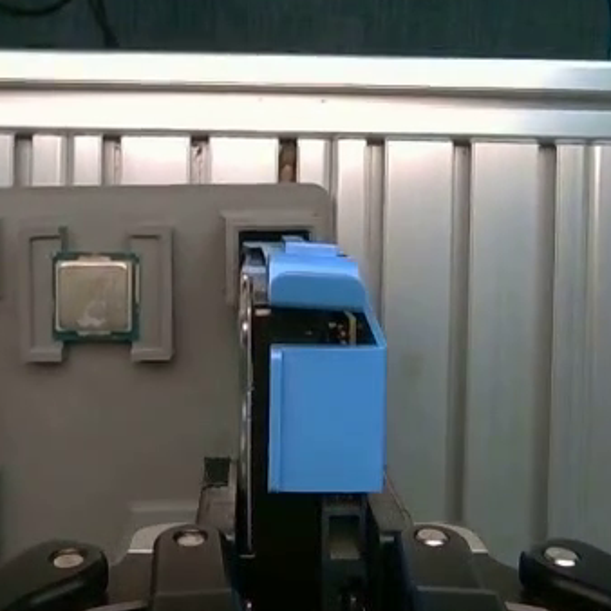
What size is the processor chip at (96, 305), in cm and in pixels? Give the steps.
Real span ≈ 3.6 cm
Edges: (96, 253), (96, 338)
Span in pixels = 338 − 253 = 85 px
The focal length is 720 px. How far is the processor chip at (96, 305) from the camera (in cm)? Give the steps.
Distance = focal length × real span / span in pixels = 720 × 3.6 / 85 = 30.5 cm
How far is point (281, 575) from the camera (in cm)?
12.0
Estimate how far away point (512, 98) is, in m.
0.33
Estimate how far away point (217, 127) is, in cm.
32.7
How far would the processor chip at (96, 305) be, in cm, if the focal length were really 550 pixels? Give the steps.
Distance = focal length × real span / span in pixels = 550 × 3.6 / 85 = 23.3 cm
